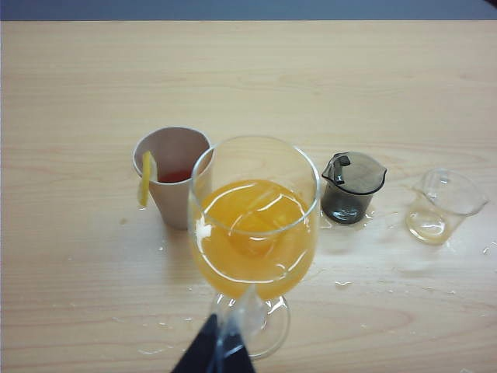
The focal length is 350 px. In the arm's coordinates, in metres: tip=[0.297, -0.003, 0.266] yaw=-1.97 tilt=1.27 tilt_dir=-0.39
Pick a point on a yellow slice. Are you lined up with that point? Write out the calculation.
Yellow slice: at (145, 177)
Going straight down, the gripper lands: below the picture
Error right in the picture ≈ -0.088 m
Error up in the picture ≈ 0.175 m
Picture right, in the arm's axes = (cos(yaw), sin(yaw)) = (cos(-1.97), sin(-1.97)) = (-0.389, -0.921)
Picture up, in the arm's axes = (-sin(yaw), cos(yaw)) = (0.921, -0.389)
Move = error right · picture right + error up · picture up = -0.088 · (-0.389, -0.921) + 0.175 · (0.921, -0.389) = (0.195, 0.013) m
Target = tip + move = (0.297, -0.003) + (0.195, 0.013) = (0.492, 0.010) m
Distance to move = √(0.195² + 0.013²) = 0.195 m
Lined up (within 0.02 m)? 0.195 ≥ 0.02, so no
